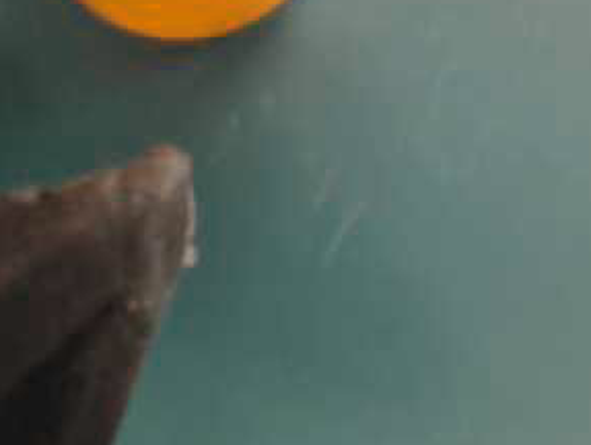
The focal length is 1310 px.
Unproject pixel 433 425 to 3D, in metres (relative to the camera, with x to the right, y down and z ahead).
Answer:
(0.020, 0.030, 0.193)

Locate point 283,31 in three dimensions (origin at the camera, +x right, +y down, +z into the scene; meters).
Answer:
(-0.002, -0.029, 0.197)

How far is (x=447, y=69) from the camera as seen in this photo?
0.649ft

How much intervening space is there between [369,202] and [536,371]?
0.116ft

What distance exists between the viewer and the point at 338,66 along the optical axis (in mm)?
197

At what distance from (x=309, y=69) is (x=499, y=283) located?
43 mm

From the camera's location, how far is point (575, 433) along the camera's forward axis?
19.4 cm

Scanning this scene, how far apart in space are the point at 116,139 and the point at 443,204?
50 millimetres

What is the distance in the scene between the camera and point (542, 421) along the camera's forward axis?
0.636ft

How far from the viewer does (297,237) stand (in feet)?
0.64

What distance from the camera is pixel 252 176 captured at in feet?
0.64

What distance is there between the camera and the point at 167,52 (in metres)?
0.20

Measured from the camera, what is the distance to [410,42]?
0.649 feet

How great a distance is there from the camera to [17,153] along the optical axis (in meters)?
0.20

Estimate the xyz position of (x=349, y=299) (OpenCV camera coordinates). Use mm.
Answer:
(8, 11, 194)

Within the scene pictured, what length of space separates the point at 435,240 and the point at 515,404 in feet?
0.09
